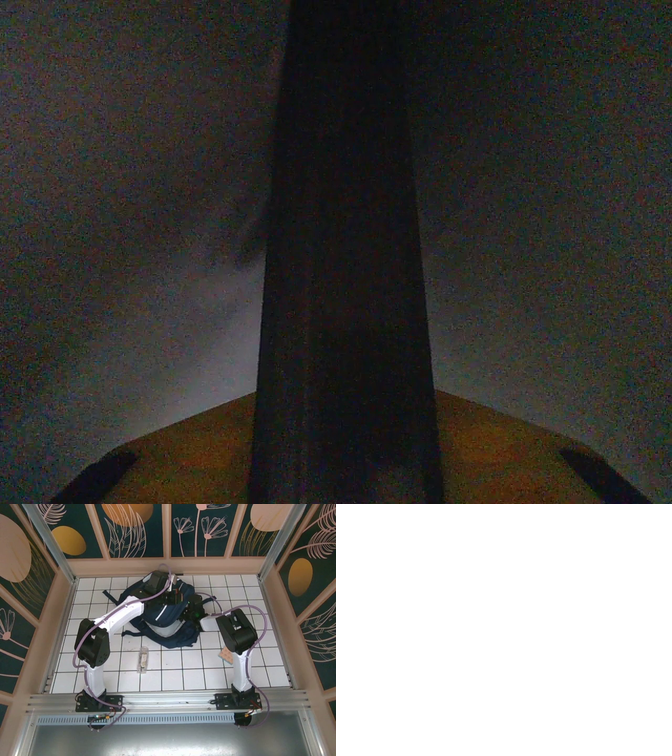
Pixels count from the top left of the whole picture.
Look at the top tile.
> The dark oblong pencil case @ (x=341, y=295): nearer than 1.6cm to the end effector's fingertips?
No.
